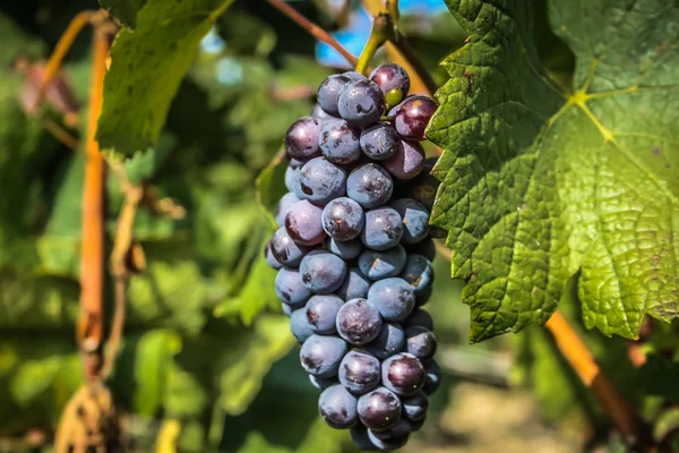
Question: How far is the single grape located at (323, 355) from me, looking through this camera?
A) 29 centimeters
B) 62 centimeters
C) 14 centimeters
Answer: A

Question: What's the distance from my viewpoint to the purple grape located at (320, 181)?
A) 28 centimeters
B) 157 centimeters
C) 50 centimeters
D) 89 centimeters
Answer: A

Question: Tell me the distance from the camera to pixel (394, 103).
A) 14 centimeters
B) 20 centimeters
C) 42 centimeters
D) 29 centimeters
Answer: D

Question: What is the depth value of pixel (564, 124)?
A) 23 centimeters
B) 33 centimeters
Answer: B

Question: Need depth of pixel (533, 204) from the camera.
A) 45 centimeters
B) 31 centimeters
C) 67 centimeters
D) 99 centimeters
Answer: B

